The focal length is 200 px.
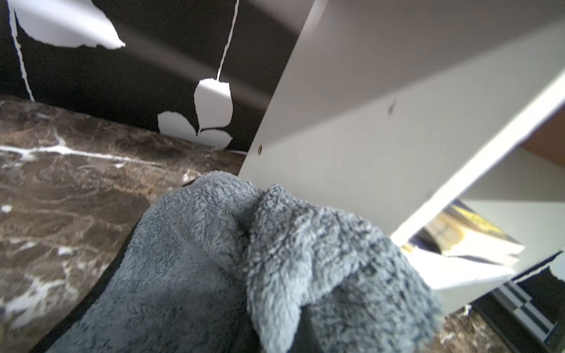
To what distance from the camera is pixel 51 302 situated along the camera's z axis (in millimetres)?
134

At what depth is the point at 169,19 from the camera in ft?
0.902

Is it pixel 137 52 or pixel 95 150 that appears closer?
pixel 95 150

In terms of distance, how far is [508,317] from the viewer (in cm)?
32.8

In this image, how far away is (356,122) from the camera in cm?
10.1

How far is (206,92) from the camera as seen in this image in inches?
13.55

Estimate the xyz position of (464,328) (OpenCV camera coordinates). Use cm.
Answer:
(29.4, 23.1, 31.0)

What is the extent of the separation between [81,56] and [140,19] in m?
0.095

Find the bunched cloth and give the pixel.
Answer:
[275, 251]

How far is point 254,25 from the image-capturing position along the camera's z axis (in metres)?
0.308

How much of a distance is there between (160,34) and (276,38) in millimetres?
173

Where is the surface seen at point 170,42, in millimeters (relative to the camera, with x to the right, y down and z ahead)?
(-156, -176, 290)

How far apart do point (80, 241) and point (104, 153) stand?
0.396 ft

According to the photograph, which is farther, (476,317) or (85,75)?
(476,317)

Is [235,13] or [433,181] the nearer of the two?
[433,181]

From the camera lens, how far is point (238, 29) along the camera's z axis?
1.001 feet

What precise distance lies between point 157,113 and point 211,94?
96 millimetres

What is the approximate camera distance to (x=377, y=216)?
8.3 centimetres

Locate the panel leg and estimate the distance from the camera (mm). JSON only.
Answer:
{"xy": [351, 158], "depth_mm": 99}
